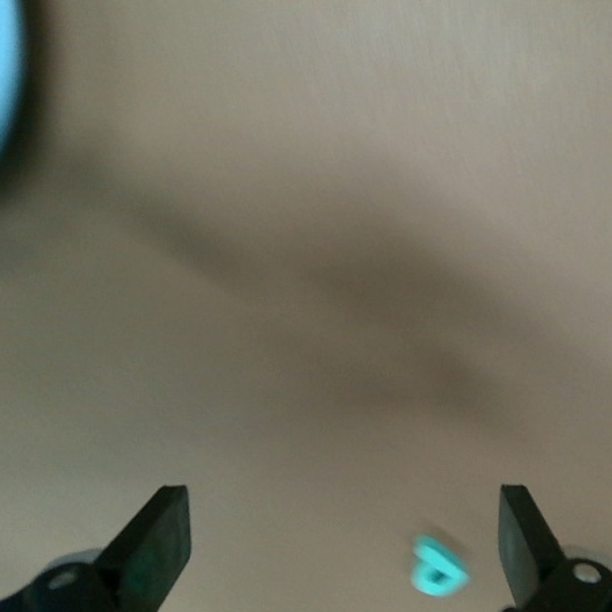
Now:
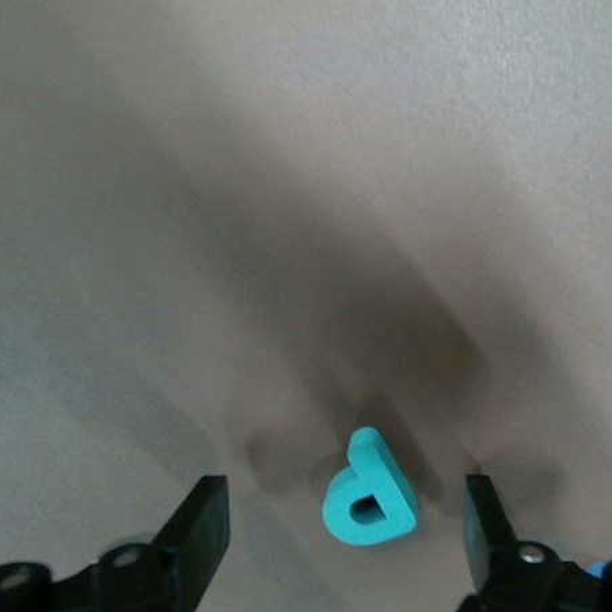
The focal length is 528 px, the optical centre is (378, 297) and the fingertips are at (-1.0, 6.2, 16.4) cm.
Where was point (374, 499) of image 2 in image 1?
[439, 571]
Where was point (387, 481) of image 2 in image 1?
[441, 560]
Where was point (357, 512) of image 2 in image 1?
[431, 578]
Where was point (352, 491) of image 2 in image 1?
[424, 569]
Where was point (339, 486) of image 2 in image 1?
[417, 567]
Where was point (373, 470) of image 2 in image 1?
[432, 557]
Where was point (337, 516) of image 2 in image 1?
[419, 581]
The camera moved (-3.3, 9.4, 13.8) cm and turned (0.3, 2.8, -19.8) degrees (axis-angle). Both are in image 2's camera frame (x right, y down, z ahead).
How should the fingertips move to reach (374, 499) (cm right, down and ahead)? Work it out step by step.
Match in image 1: (439, 571)
Lens distortion: small
With the camera's turn undone = (439, 571) rotated by (-0.3, -2.8, 19.8) degrees = (317, 575)
Parallax in y = 575 − 499 = 76 px
Pixels from centre = 575 − 297 = 278 px
Depth = (focal length × move down − pixels from centre × move ahead) / parallax = (528 × 9.4 − 278 × 13.8) / 76 = (4963.2 − 3836.4) / 76 = 1126.8 / 76 = 14.8 cm
Right of the camera = (x − centre x) × depth / focal length = (374 − 378) × 14.8 / 528 = -0.1 cm
Down from the camera = (y − centre y) × depth / focal length = (499 − 297) × 14.8 / 528 = 5.7 cm
From the fingertips = (right, down, depth) − fingertips = (-0.1, 5.7, 14.8) − (-1.0, 6.2, 16.4) = (0.9, -0.5, -1.6) cm
Is that point where the fingertips would close? yes
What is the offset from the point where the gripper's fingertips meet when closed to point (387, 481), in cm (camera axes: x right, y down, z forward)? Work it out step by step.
Match in image 1: (441, 560)
Lens distortion: small
With the camera's turn undone = (441, 560) rotated by (-0.3, -2.8, 19.8) degrees = (322, 565)
Parallax in y = 565 − 481 = 84 px
Pixels from centre = 565 − 297 = 268 px
Depth = (focal length × move down − pixels from centre × move ahead) / parallax = (528 × 9.4 − 268 × 13.8) / 84 = (4963.2 − 3698.4) / 84 = 1264.8 / 84 = 15.1 cm
Right of the camera = (x − centre x) × depth / focal length = (387 − 378) × 15.1 / 528 = 0.3 cm
Down from the camera = (y − centre y) × depth / focal length = (481 − 297) × 15.1 / 528 = 5.3 cm
From the fingertips = (right, down, depth) − fingertips = (0.3, 5.3, 15.1) − (-1.0, 6.2, 16.4) = (1.3, -0.9, -1.3) cm
Is that point where the fingertips would close? maybe
